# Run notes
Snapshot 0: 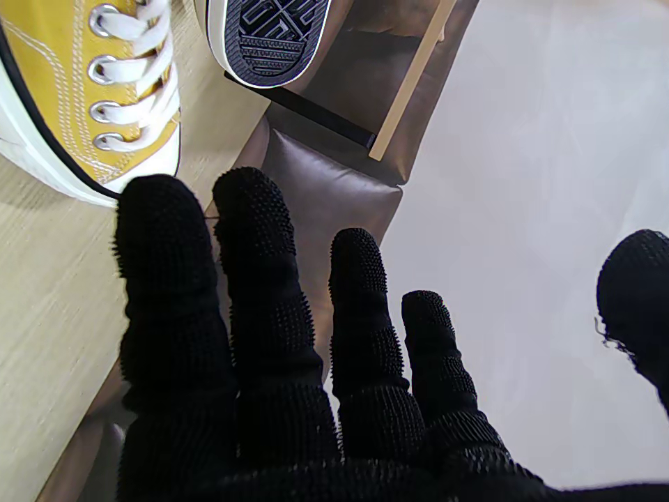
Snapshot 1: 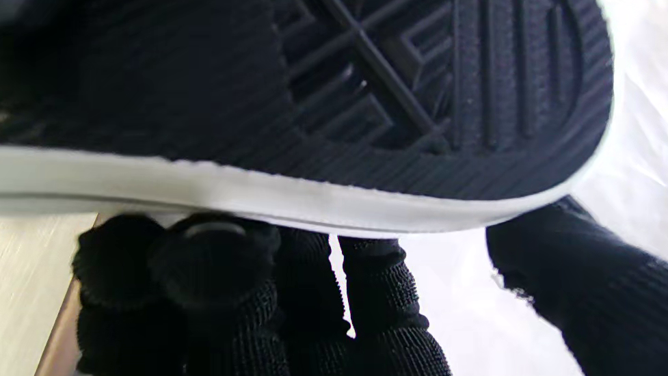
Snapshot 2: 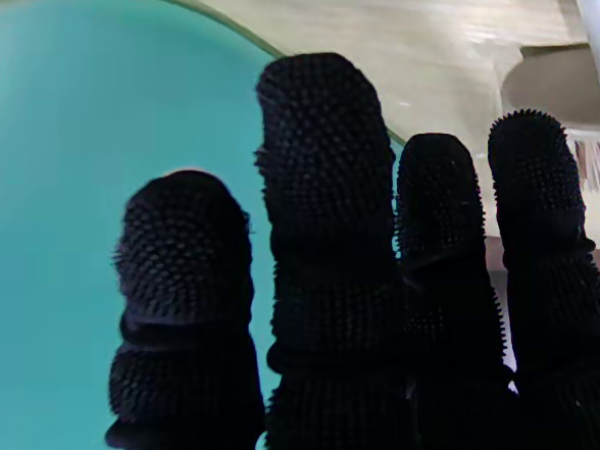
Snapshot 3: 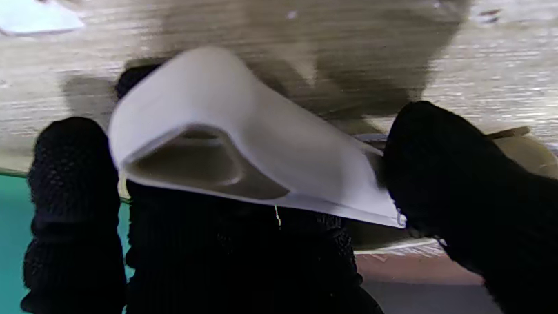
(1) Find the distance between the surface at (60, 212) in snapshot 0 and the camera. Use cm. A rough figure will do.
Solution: 24 cm.
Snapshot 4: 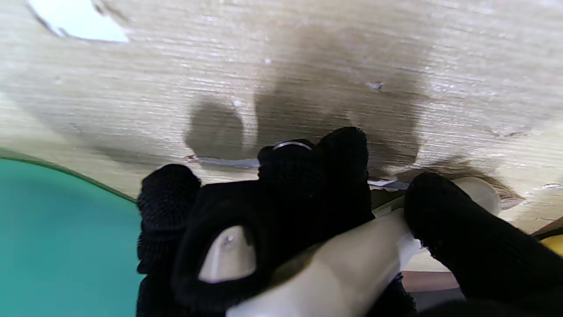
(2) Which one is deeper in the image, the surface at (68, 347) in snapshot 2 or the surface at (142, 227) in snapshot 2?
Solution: The surface at (68, 347) in snapshot 2.
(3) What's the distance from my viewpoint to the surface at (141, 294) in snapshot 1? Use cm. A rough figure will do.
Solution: 7 cm.
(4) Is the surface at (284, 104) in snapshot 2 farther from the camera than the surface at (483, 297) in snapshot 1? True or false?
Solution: False.
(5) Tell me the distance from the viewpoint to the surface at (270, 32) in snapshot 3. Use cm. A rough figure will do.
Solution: 7 cm.
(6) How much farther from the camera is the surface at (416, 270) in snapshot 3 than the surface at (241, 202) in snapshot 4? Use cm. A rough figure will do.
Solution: 40 cm.
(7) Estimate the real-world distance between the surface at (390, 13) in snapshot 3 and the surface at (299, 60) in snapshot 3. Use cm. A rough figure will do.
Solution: 2 cm.
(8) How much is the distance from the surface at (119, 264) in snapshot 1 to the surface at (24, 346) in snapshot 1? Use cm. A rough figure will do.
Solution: 42 cm.
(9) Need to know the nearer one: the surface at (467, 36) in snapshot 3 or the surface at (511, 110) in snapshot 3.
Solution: The surface at (467, 36) in snapshot 3.
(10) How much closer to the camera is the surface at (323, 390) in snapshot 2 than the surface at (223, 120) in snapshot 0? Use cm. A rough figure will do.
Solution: 33 cm.
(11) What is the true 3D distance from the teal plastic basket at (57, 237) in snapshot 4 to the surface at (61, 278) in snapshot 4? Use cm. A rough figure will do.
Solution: 2 cm.
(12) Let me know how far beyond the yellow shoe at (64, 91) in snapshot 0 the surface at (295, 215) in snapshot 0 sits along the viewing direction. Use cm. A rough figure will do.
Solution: 37 cm.
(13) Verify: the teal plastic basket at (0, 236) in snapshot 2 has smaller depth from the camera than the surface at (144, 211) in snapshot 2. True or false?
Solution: False.
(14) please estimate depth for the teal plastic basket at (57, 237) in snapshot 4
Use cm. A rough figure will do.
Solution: 11 cm.
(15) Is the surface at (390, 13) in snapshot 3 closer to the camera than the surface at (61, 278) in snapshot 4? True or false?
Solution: True.
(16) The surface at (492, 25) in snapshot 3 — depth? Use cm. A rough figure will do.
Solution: 7 cm.
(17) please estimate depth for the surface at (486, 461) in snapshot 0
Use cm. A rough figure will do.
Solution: 8 cm.
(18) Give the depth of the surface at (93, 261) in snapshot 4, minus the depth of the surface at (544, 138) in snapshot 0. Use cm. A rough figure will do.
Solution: -48 cm.
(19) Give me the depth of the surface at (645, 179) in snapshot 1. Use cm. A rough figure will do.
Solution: 63 cm.
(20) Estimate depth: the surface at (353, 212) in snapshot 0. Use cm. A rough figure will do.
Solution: 53 cm.
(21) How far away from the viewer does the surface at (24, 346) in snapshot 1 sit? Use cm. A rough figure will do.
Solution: 35 cm.
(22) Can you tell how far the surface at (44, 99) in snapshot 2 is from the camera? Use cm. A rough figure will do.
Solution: 16 cm.
